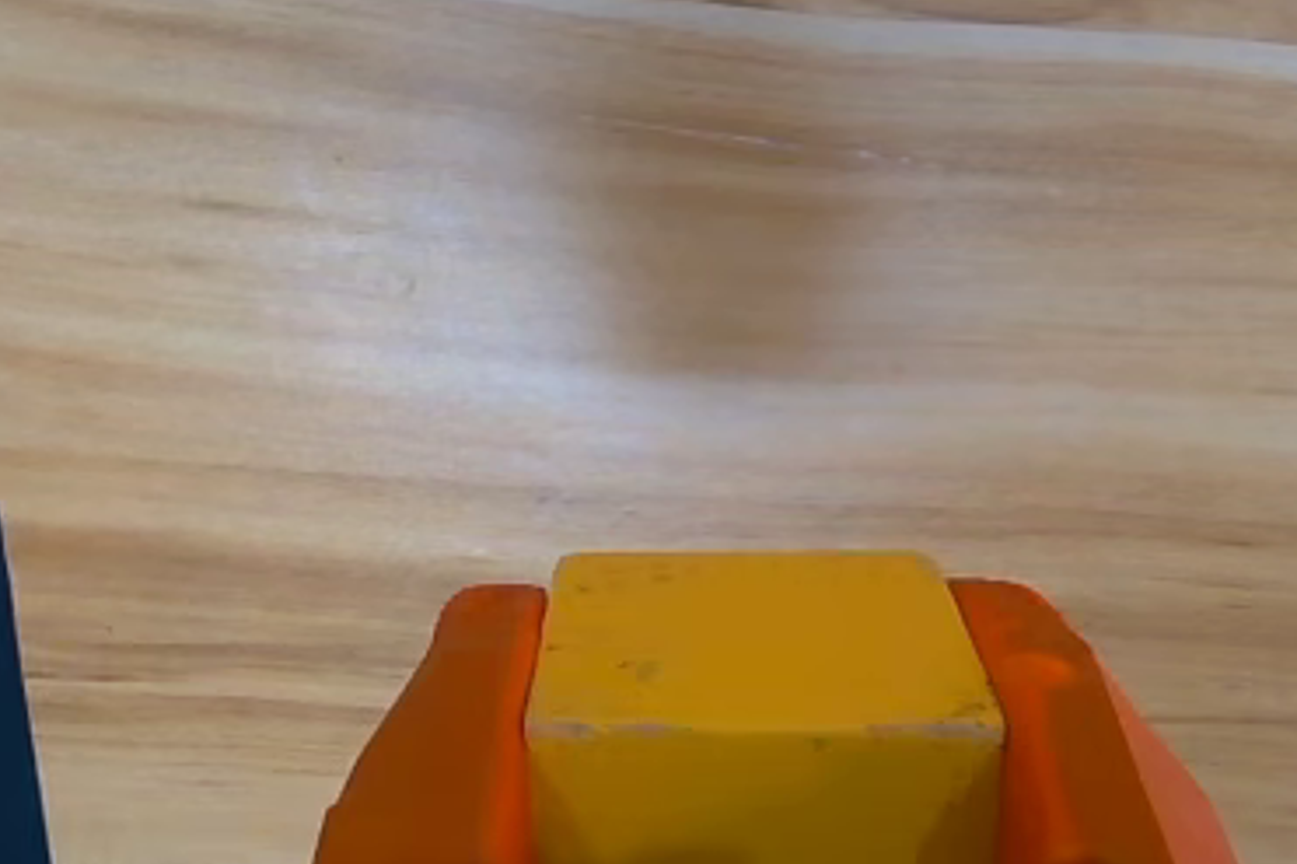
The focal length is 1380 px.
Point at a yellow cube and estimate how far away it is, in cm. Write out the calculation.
Position in the image: (767, 729)
Edges: (533, 764), (998, 764)
Apparent size = 998 - 533 = 465 px
True size ~ 3.8 cm
Depth = focal length * true size / apparent size = 1380 * 3.8 / 465 = 11.3 cm
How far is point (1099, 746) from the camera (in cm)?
11.0
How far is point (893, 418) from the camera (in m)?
0.23
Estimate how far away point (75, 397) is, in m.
0.22
